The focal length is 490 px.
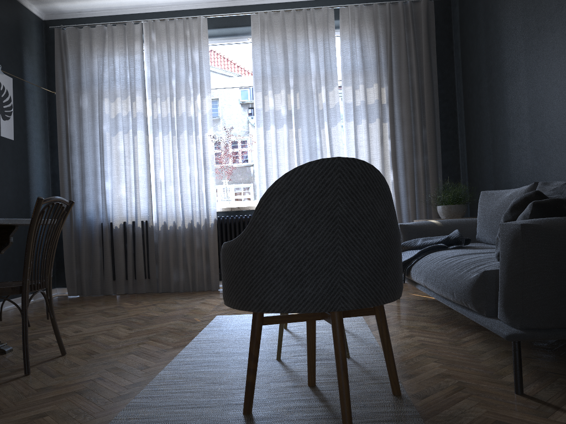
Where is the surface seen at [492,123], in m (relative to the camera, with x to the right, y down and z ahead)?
(1.75, -0.81, 4.10)

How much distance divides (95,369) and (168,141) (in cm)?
310

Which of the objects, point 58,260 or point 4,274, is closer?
point 4,274

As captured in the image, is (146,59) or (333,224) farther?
(146,59)

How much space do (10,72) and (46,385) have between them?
3.65 metres

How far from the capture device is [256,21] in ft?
16.2

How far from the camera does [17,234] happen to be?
4583mm

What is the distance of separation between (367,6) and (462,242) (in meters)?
2.95

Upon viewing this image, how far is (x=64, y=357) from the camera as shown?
2.52 meters

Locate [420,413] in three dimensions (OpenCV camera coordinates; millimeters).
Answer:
(439, 616, 1559)

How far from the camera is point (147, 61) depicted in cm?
500

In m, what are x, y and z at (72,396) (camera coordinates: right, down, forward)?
(-0.81, 0.68, 1.89)

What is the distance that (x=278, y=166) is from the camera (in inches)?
192

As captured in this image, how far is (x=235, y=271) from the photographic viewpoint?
5.16 feet

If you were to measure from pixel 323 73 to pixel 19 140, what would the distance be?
9.92 feet

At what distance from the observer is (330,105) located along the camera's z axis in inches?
191

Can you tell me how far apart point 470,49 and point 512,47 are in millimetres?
950

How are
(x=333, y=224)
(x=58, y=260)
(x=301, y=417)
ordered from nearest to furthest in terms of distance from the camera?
1. (x=333, y=224)
2. (x=301, y=417)
3. (x=58, y=260)

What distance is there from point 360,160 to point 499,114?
3.00m

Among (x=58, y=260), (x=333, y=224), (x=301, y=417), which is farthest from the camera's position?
(x=58, y=260)

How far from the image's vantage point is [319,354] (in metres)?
2.31

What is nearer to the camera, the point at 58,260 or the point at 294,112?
the point at 294,112

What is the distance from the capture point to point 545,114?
320cm
